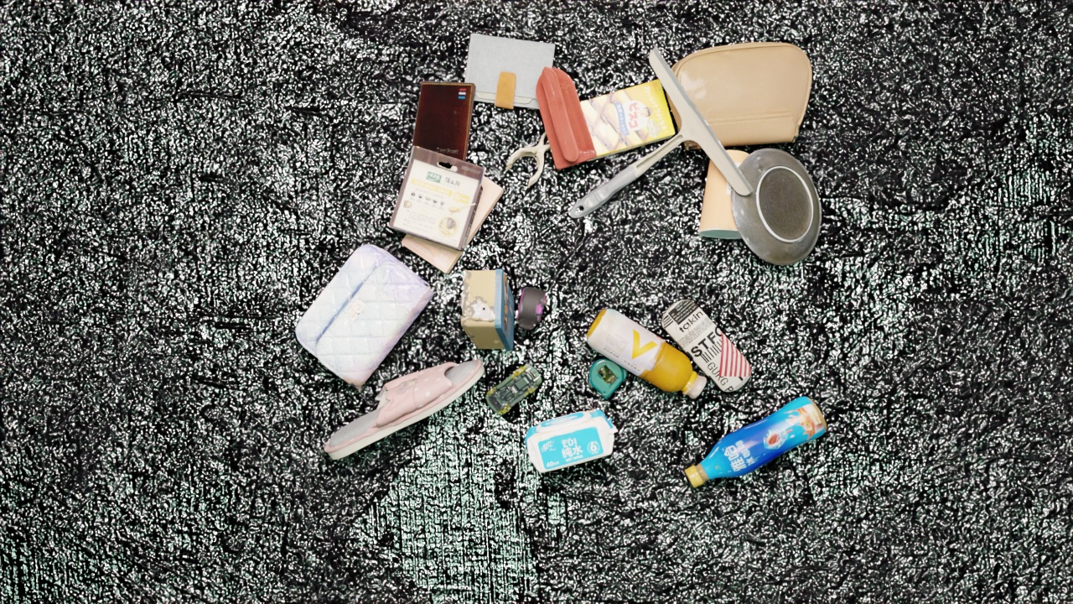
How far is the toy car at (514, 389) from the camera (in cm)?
118.3
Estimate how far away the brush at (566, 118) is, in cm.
112.8
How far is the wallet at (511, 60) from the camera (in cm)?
117.1
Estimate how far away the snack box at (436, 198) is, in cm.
114.0
